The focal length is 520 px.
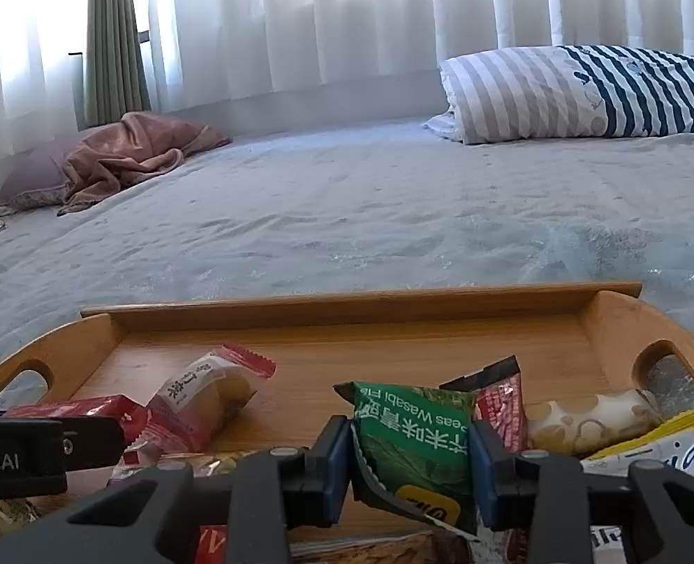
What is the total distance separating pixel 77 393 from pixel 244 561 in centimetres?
26.1

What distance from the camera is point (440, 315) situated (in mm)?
297

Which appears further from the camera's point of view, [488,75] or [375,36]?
[375,36]

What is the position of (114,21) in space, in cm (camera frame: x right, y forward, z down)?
(-75.8, 138.7, -82.2)

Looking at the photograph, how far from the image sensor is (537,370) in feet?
0.784

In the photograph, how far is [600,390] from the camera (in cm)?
21.6

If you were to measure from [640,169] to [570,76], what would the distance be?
419 mm

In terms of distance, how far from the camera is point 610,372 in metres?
0.223

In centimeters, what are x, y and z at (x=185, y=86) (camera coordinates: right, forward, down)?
(-54.6, 158.3, -64.1)

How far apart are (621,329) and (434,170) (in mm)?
572

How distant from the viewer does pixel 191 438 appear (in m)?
0.210

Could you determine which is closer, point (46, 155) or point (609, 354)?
point (609, 354)

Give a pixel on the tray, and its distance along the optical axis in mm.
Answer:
[620,319], 242 mm

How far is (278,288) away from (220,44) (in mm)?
1412

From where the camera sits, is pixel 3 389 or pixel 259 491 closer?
pixel 259 491

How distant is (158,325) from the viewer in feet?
1.090

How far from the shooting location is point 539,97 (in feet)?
3.154

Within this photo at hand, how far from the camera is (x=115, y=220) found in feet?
2.477
